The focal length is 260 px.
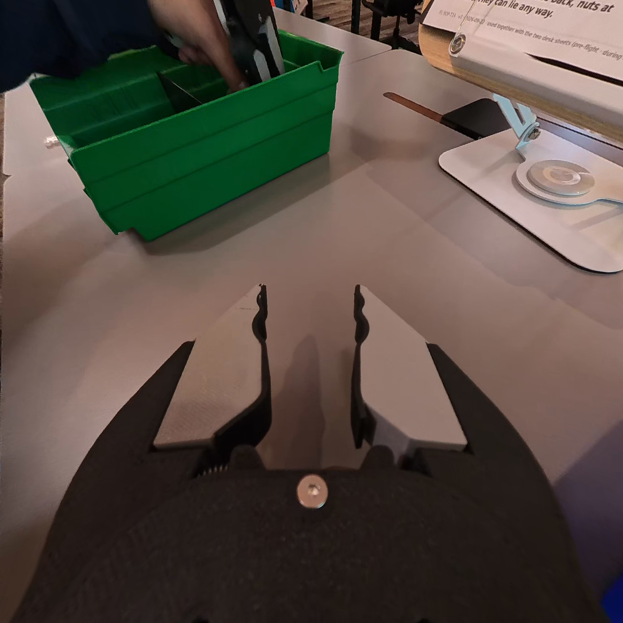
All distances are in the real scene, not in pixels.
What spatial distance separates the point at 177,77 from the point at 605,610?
0.615 m

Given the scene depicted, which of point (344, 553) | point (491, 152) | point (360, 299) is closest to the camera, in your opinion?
point (344, 553)

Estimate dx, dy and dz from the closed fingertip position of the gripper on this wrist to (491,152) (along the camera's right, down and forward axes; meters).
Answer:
(0.230, -0.189, 0.181)

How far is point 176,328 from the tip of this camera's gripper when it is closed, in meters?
0.146

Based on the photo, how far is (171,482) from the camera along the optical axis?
54 millimetres

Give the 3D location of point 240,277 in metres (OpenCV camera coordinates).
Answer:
(-0.070, -0.033, 0.257)

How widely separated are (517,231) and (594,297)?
3.49 inches

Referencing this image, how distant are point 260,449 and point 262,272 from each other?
15.6cm

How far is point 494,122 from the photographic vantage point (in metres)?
0.379

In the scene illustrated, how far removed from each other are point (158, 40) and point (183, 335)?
0.316 m

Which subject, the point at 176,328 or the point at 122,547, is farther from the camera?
the point at 176,328

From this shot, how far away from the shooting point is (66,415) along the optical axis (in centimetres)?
19.7

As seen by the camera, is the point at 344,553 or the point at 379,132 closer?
the point at 344,553

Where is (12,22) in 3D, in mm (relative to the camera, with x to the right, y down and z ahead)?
(-260, -250, 227)

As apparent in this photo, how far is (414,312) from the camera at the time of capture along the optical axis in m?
0.225

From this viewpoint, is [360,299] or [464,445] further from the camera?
[360,299]

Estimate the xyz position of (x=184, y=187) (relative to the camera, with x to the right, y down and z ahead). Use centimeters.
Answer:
(-13.2, -12.9, 27.2)

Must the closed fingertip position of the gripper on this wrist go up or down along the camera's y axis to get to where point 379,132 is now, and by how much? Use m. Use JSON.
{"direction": "up", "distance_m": 0.249}

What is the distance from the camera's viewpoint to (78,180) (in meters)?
0.368

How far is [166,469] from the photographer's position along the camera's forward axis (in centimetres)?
5.7

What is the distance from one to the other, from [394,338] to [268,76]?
1.135ft

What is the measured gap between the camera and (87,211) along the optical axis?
33.0 centimetres

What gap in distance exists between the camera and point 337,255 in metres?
0.265

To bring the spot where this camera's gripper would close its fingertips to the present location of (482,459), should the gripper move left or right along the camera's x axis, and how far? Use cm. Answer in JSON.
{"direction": "right", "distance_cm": 3.9}

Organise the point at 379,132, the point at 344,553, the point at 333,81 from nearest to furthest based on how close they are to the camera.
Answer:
the point at 344,553, the point at 333,81, the point at 379,132

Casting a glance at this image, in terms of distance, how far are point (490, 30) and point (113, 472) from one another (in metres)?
0.348

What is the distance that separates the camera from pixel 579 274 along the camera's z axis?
0.235 meters
